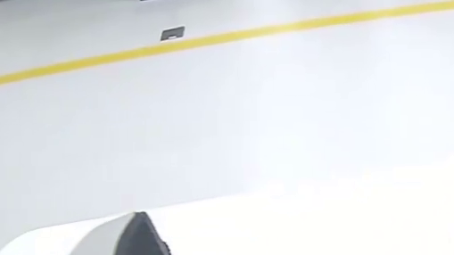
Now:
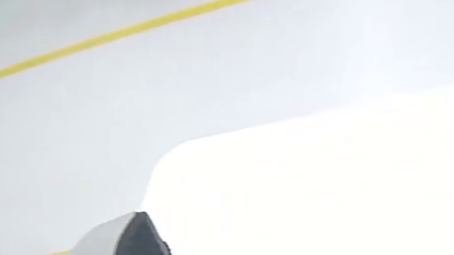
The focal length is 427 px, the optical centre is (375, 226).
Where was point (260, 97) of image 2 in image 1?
[148, 158]
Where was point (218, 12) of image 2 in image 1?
[110, 67]
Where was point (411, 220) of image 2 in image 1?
out of view
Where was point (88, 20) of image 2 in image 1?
out of view
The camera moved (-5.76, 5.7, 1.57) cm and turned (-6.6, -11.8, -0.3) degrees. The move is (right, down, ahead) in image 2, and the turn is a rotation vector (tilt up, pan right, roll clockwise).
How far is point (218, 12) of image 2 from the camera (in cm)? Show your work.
In image 1: (110, 67)
Lens distortion: too large to triangulate
Depth by eye ~ 200.1 cm
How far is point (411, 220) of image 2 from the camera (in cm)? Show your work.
In image 1: out of view, so can't triangulate
Depth by eye ~ 44.4 cm
